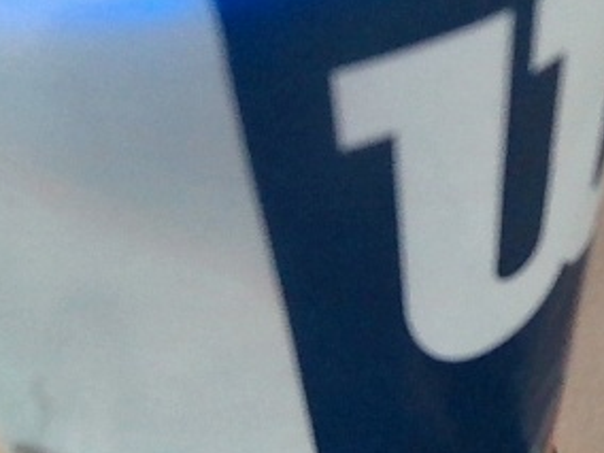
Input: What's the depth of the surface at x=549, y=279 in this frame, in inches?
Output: Somewhere near 3.4 in.
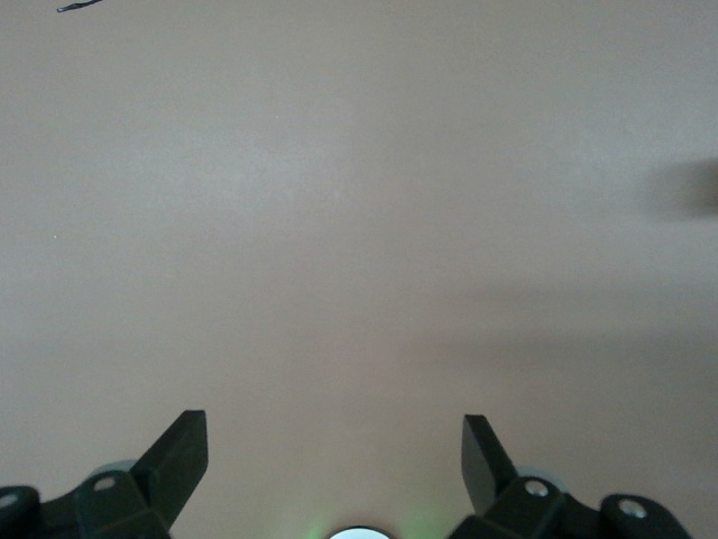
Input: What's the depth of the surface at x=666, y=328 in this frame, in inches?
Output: Somewhere near 24.8 in.
